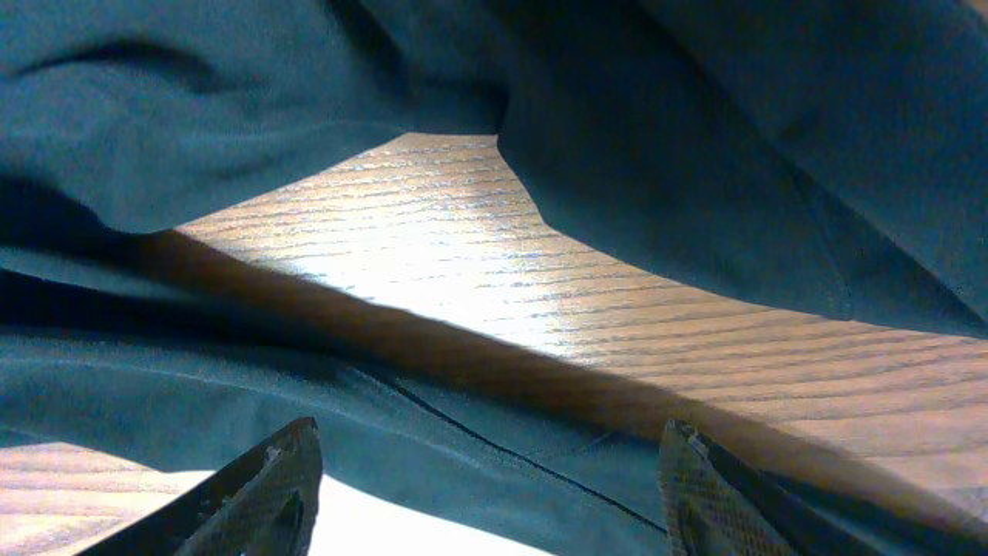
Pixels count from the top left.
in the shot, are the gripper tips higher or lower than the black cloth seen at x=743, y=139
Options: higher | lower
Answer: lower
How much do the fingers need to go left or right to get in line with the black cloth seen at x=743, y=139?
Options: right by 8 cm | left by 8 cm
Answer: right by 8 cm
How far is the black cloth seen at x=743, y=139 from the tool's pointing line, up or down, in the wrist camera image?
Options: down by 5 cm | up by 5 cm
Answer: up by 5 cm
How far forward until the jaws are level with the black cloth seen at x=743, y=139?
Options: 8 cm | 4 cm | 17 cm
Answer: 8 cm
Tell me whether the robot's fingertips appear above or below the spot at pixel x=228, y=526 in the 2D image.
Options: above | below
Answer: above
